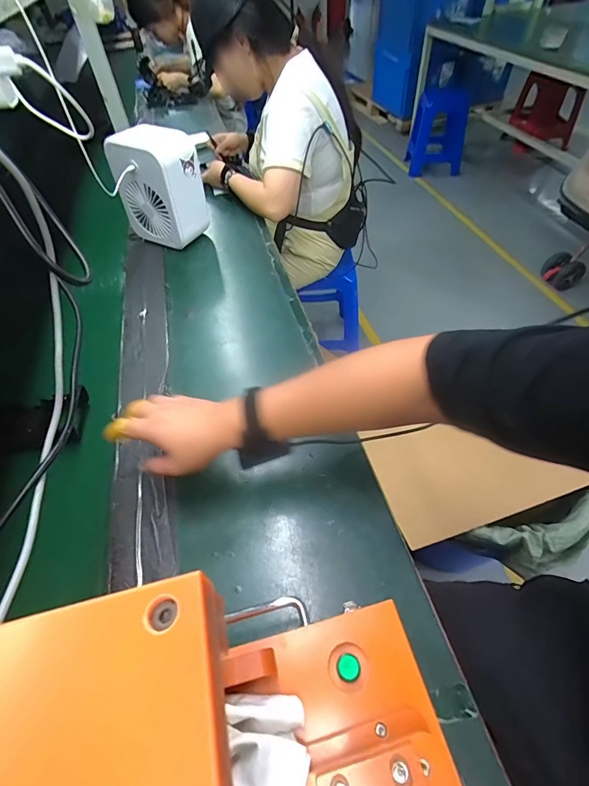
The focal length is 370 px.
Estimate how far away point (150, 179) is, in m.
0.776
